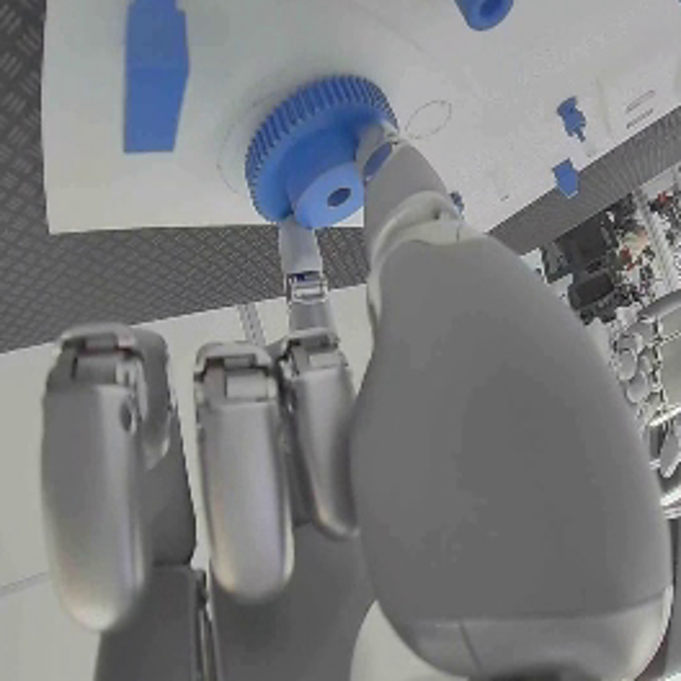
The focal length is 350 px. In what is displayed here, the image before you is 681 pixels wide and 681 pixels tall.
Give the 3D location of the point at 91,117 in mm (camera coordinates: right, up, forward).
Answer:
(-68, 45, 73)

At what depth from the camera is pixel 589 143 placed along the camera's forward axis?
21.4cm

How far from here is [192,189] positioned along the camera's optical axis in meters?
0.123

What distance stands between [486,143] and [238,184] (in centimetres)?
14.3

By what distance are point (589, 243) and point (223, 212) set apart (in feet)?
6.011

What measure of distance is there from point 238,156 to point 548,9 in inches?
4.73

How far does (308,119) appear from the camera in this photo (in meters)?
0.101

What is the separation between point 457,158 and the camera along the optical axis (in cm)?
18.6

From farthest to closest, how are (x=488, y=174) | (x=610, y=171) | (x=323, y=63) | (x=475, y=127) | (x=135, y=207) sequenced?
(x=610, y=171)
(x=488, y=174)
(x=475, y=127)
(x=135, y=207)
(x=323, y=63)

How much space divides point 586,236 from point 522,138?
66.40 inches

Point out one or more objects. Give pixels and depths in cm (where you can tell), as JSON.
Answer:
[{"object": "blue gear", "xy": [315, 150]}, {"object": "flat blue block", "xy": [153, 65], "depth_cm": 5.2}]

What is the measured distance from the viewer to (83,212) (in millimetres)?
103

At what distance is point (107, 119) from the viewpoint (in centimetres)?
7.6

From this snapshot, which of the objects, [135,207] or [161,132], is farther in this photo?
[135,207]

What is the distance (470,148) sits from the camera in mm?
179

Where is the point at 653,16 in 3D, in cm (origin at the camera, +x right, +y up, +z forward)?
(15.2, 12.8, 9.5)

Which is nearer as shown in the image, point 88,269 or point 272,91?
point 272,91

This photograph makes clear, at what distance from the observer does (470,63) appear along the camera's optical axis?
0.108 meters
